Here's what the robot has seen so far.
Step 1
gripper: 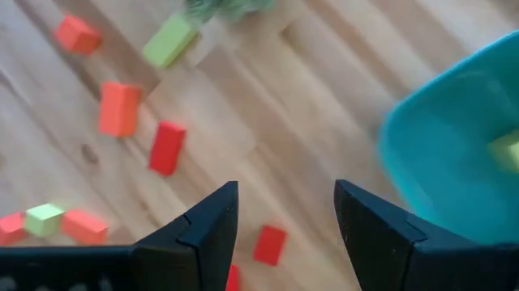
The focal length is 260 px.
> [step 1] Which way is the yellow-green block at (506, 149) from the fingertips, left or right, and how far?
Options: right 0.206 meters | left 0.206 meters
right 0.206 meters
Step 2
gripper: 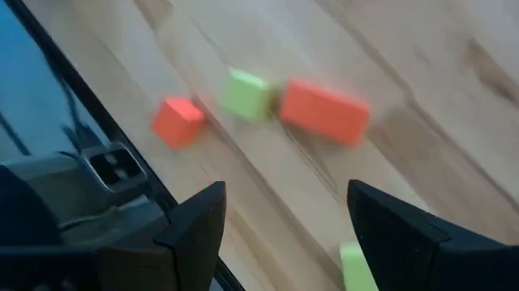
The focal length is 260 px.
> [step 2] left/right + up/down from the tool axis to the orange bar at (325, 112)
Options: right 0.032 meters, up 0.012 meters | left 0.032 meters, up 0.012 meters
right 0.032 meters, up 0.012 meters
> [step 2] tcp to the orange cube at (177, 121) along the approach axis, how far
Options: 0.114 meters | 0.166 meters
0.114 meters
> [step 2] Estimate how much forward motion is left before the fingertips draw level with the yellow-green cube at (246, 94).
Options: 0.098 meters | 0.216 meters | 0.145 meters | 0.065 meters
0.098 meters
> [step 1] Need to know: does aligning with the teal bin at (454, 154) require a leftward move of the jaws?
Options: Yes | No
No
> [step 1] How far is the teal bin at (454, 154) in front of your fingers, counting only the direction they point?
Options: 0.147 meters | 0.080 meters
0.147 meters
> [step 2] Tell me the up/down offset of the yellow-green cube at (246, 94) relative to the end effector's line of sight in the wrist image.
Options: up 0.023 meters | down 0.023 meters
up 0.023 meters
